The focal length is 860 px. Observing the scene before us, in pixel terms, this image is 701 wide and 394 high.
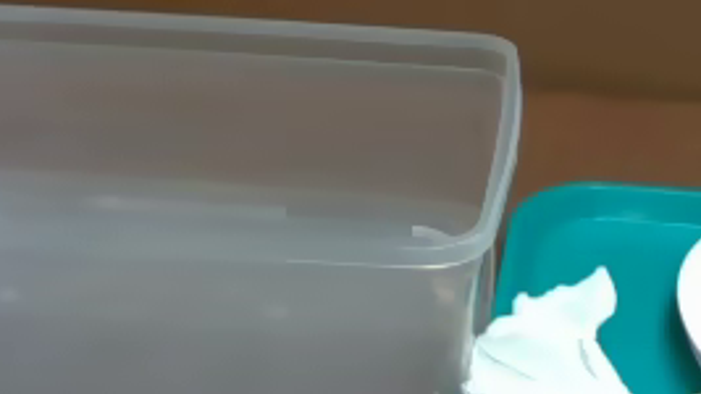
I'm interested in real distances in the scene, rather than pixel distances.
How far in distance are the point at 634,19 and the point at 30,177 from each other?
37.9 cm

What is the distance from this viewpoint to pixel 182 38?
1.393 ft

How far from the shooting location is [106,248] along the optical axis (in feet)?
0.880

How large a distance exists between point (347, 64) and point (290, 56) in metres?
0.028

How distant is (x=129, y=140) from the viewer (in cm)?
46.6

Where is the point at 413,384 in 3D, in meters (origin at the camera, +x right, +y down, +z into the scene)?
(0.023, 0.068, 0.309)

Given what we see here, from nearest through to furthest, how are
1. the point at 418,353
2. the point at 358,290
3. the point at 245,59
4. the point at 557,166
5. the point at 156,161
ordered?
the point at 358,290, the point at 418,353, the point at 245,59, the point at 156,161, the point at 557,166

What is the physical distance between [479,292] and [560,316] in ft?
0.240

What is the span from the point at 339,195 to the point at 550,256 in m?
0.112

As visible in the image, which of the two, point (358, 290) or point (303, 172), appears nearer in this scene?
point (358, 290)

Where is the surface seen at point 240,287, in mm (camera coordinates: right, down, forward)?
(-32, 28, 278)

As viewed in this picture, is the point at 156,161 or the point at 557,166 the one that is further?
the point at 557,166

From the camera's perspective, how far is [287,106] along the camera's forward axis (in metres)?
0.432

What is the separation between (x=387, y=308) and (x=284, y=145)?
18.8 centimetres

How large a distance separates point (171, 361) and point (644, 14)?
1.288ft

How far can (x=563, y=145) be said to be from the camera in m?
0.550

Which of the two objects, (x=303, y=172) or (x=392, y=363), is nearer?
(x=392, y=363)

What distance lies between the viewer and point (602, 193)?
438mm

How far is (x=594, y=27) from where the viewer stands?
570 mm

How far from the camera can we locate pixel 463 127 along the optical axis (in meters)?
0.410

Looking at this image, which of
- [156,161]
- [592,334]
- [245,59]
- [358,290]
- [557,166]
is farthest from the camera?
[557,166]

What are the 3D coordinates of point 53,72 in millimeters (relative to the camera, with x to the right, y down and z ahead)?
(-140, -60, 454)

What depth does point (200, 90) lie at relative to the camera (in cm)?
43.9
